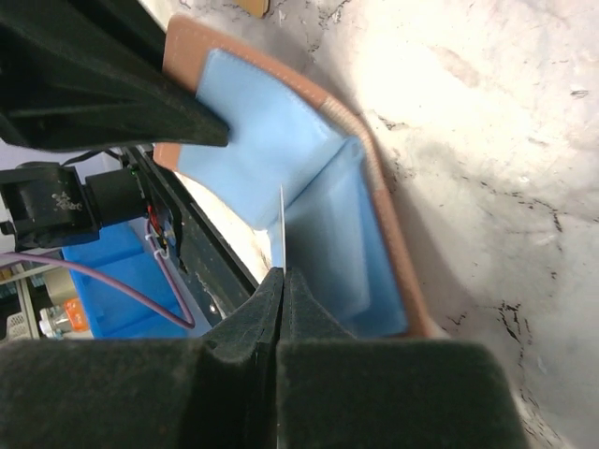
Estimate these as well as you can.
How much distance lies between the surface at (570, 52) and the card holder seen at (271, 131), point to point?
~10 cm

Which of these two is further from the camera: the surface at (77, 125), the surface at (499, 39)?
the surface at (77, 125)

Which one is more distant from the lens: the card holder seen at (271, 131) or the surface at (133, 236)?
the surface at (133, 236)

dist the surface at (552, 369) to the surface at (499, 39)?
~9 cm

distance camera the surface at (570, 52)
~8 cm

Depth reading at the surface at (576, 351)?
~10 cm

